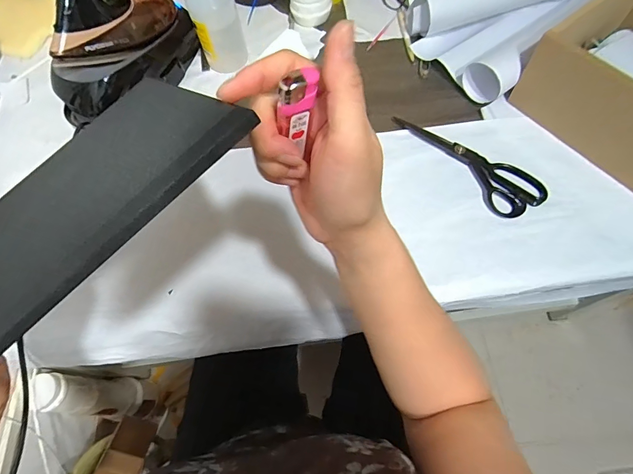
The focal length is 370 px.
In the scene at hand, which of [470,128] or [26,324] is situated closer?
[26,324]

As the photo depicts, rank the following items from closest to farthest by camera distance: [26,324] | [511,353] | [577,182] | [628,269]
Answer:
[26,324], [628,269], [577,182], [511,353]

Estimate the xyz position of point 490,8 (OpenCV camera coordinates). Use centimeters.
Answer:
(31.2, -41.1, 66.0)

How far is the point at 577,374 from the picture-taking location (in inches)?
39.77

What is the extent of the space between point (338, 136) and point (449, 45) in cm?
56.9

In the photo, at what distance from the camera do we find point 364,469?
0.826 ft

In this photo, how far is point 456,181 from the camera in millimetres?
547

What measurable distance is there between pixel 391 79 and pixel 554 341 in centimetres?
92.3

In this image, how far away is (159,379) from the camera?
1152mm

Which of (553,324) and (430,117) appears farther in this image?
(553,324)

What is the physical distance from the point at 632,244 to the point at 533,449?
782 mm

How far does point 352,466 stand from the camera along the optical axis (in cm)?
26.2

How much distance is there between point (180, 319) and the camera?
0.493 metres

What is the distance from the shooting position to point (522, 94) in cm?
66.1

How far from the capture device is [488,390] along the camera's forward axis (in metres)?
0.338

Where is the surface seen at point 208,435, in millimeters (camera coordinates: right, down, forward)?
(-156, 288, 533)

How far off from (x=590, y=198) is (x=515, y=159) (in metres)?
0.115

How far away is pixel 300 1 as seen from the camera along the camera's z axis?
2.207 ft

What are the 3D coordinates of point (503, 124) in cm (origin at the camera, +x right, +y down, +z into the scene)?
(29.4, -17.7, 57.9)

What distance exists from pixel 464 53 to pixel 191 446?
0.760 metres

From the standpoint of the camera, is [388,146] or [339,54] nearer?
[339,54]

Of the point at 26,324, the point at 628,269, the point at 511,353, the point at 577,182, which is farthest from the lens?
the point at 511,353

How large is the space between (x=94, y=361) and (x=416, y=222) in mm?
498
